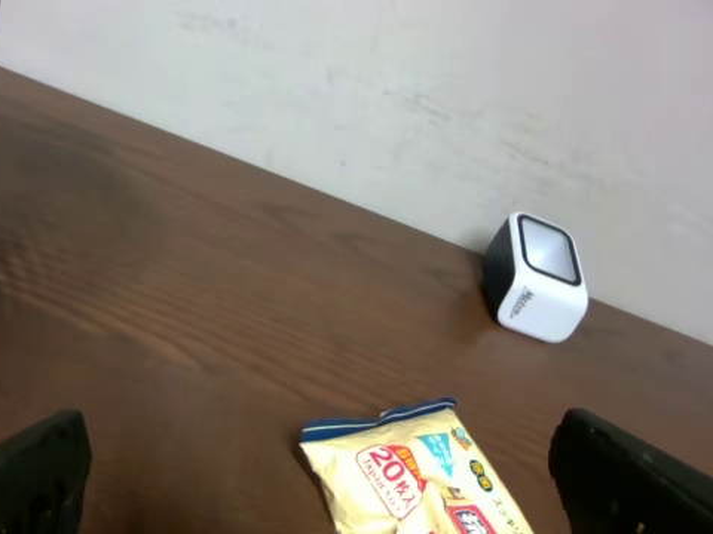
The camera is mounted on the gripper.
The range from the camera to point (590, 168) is 60.2 centimeters.
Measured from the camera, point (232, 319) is 35.7 centimeters away.
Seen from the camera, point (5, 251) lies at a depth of 31.2 centimeters.
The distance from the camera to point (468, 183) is 61.0 centimeters.
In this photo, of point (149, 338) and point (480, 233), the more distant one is point (480, 233).
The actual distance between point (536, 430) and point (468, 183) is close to 31.4 centimeters.
